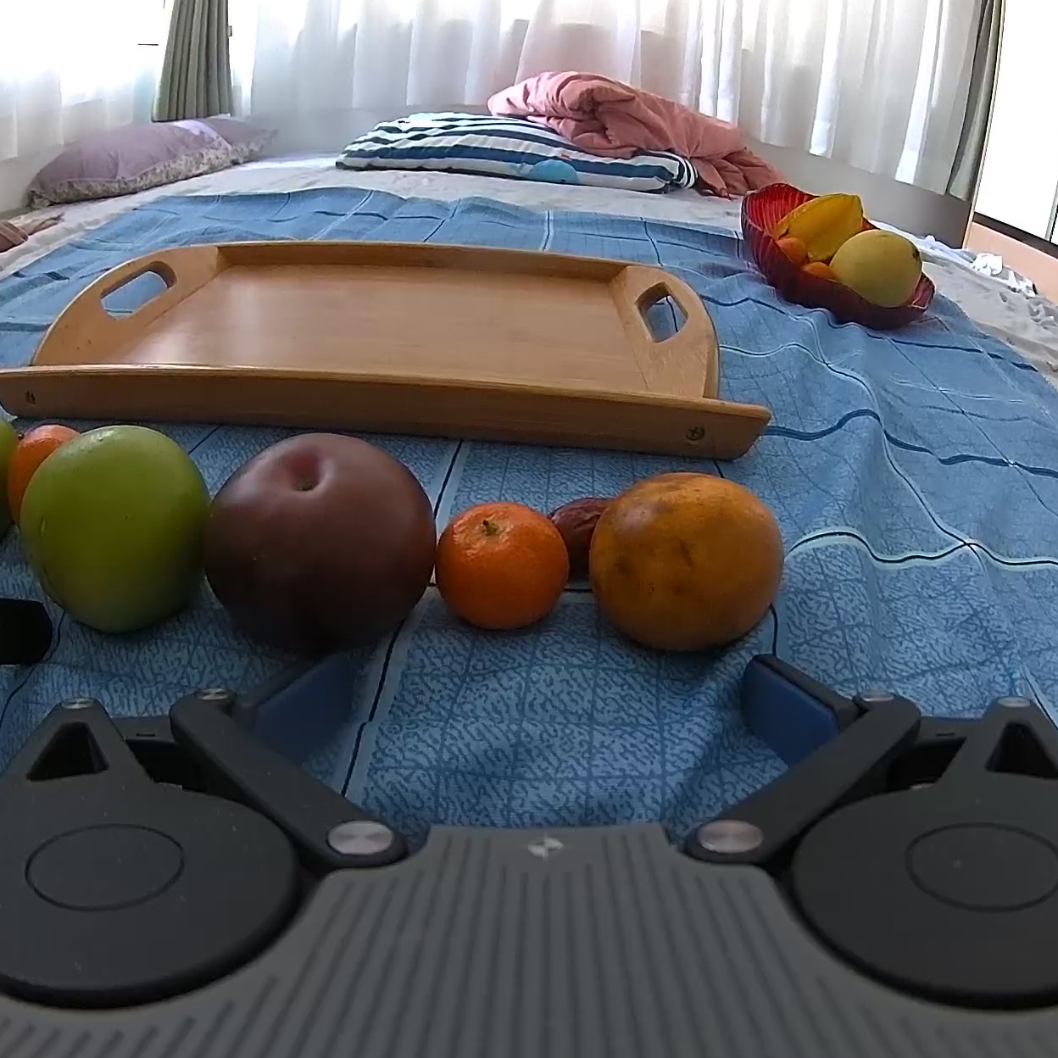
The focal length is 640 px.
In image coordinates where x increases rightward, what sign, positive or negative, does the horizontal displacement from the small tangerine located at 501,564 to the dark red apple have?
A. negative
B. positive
A.
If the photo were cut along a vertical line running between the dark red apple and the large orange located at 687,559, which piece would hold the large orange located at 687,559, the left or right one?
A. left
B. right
B.
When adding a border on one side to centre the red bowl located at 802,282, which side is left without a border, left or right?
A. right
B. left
B.
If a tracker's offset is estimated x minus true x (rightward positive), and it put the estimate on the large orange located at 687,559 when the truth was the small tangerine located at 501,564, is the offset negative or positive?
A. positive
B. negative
A.
